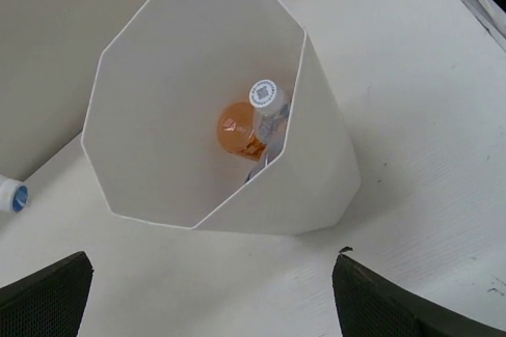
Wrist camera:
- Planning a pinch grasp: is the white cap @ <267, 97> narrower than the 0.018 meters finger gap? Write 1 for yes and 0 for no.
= 0
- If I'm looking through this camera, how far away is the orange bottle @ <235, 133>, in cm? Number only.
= 49.3
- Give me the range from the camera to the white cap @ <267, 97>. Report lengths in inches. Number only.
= 15.2
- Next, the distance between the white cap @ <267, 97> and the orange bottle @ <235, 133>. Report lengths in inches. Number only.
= 4.3
